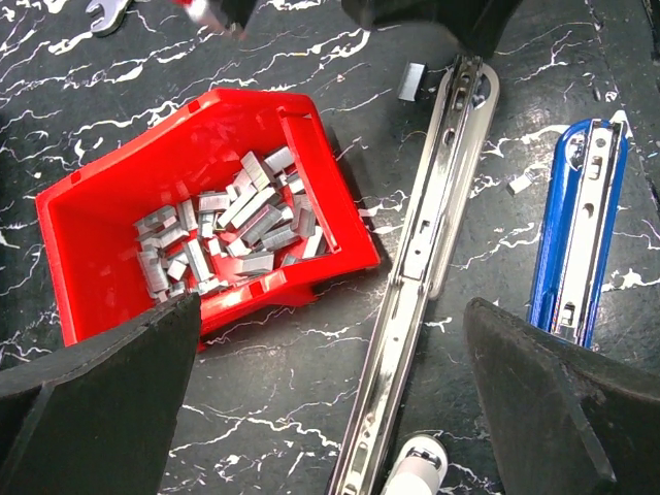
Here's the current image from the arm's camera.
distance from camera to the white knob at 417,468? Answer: Roughly 22.0 cm.
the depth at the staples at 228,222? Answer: Roughly 30.9 cm.
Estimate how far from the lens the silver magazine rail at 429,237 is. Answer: Roughly 25.8 cm.
